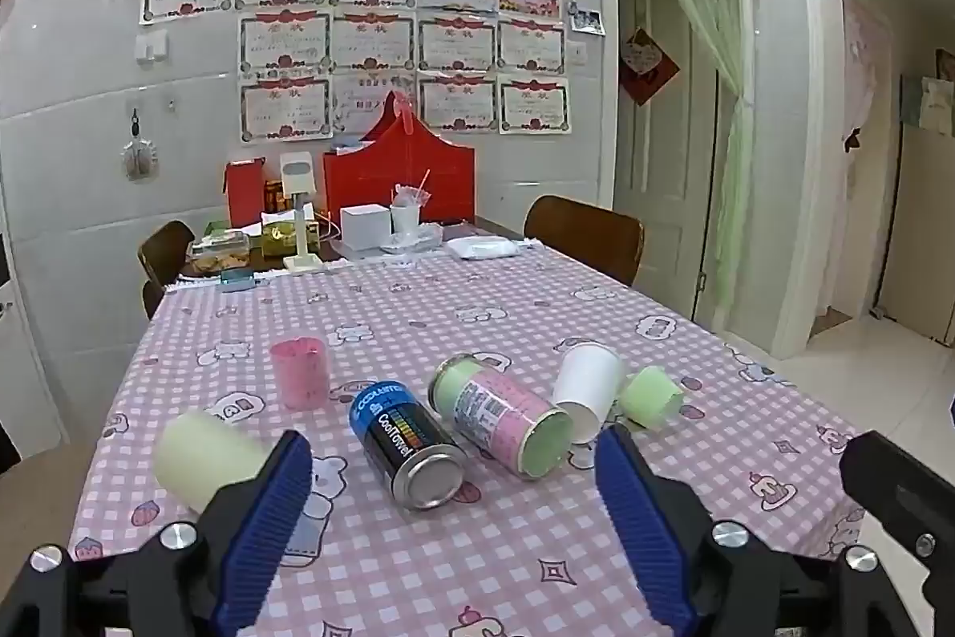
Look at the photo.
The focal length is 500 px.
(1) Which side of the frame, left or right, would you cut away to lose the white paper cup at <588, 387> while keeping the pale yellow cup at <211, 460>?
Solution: right
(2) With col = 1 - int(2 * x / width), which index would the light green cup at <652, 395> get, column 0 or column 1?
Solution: column 0
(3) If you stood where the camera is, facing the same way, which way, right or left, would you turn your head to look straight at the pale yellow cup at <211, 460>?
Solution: left
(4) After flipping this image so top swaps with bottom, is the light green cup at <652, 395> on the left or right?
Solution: right
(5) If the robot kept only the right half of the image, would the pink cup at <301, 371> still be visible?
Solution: no
